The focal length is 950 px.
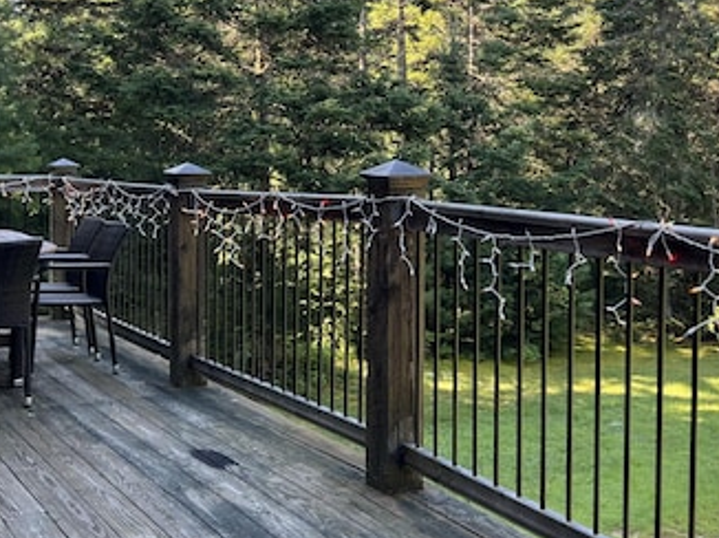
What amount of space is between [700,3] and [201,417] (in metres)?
15.5

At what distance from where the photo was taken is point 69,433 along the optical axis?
3945mm

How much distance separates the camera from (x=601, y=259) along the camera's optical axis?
7.88 ft

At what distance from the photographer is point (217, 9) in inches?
509

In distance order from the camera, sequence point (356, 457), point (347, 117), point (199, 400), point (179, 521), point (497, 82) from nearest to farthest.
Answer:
point (179, 521)
point (356, 457)
point (199, 400)
point (347, 117)
point (497, 82)

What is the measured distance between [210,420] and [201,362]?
1.81 ft

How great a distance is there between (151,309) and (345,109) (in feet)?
24.4

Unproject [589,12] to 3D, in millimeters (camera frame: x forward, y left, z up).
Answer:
(16935, -4195, 4678)

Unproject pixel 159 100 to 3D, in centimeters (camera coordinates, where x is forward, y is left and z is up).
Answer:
(1312, 280, 237)

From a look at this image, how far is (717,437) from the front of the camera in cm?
1160

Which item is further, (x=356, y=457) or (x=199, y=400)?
(x=199, y=400)

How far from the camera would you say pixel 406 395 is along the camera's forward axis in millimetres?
3204

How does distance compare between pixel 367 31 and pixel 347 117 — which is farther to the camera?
pixel 367 31

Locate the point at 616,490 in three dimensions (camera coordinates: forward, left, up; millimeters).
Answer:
(8946, -2359, -2018)

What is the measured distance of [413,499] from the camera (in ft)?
10.5

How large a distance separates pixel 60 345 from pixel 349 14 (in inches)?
331

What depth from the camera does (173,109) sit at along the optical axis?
12916 millimetres

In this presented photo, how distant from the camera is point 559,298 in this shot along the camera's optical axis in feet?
46.9

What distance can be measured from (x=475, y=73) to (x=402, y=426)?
12951mm

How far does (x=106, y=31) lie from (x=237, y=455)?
11035 millimetres

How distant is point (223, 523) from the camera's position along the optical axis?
295cm

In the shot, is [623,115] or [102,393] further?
[623,115]

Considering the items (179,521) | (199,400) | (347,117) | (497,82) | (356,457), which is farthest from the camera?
(497,82)
